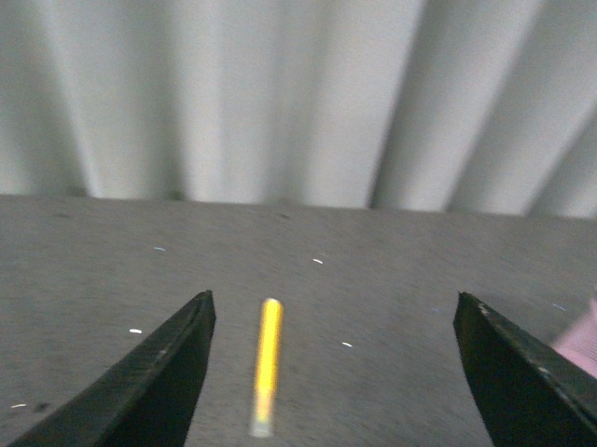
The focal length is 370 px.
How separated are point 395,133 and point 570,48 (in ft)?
0.753

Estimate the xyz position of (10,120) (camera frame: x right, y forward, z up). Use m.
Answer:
(-0.323, 0.413, 0.121)

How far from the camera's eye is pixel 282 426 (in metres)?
0.304

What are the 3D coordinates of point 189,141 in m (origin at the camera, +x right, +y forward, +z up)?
(-0.136, 0.462, 0.109)

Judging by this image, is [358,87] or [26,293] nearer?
[26,293]

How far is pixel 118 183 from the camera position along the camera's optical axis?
1.623ft

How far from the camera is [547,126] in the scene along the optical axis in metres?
0.536

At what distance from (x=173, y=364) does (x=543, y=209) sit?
729mm

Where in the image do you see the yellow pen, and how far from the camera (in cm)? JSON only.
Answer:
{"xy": [268, 377], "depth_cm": 33.1}

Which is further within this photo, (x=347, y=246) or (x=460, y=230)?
(x=460, y=230)

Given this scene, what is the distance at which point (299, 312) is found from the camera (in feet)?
1.295

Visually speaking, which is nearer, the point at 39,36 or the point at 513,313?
the point at 39,36

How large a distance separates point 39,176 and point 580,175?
31.34 inches

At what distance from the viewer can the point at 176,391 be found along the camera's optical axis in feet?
0.251

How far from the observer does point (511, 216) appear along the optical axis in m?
0.616

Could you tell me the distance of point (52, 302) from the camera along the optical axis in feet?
1.167

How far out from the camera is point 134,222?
0.457 metres

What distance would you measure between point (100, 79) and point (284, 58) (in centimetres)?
20.4
